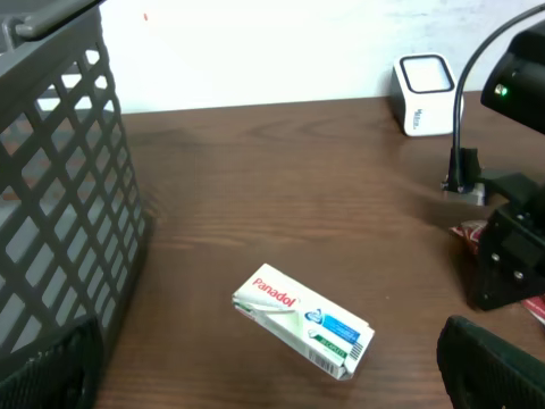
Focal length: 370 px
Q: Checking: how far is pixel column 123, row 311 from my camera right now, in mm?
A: 358 millimeters
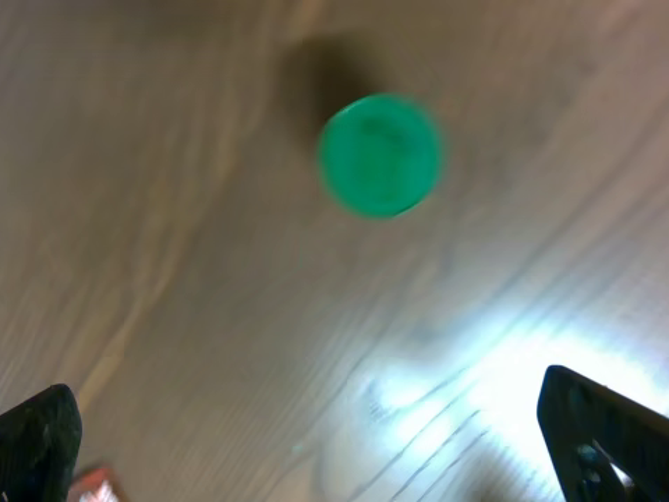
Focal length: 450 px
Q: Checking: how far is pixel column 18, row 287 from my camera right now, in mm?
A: 365 millimeters
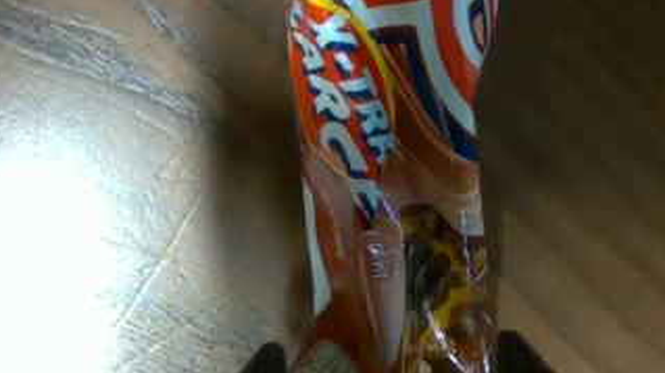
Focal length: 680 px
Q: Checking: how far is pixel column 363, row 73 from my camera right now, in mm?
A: 82 millimeters
